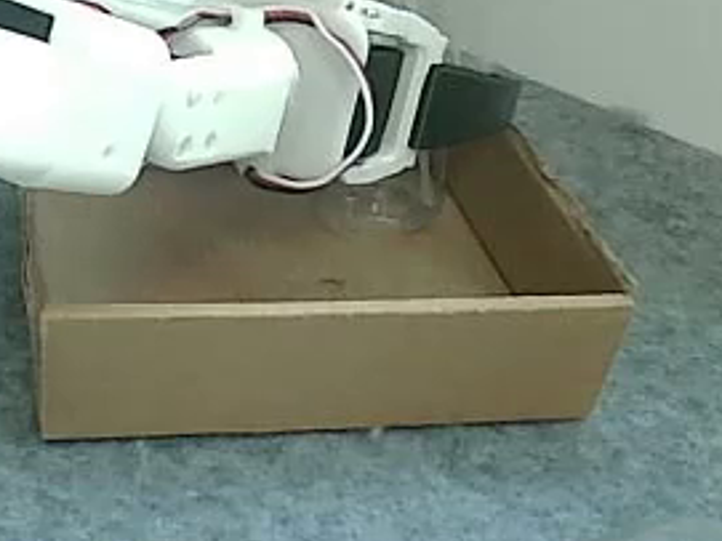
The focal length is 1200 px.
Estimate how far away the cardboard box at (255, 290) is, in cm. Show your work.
Actual span ≈ 15.4 cm
Edges: (28, 305), (618, 268)
Apparent span = √((618 − 28)² + (305 − 268)²) = 591 px
Depth = focal length × actual span / apparent span = 1200 × 15.4 / 591 = 31.3 cm
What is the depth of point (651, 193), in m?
0.444
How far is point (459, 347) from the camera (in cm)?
30.4
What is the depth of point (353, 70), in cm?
30.0
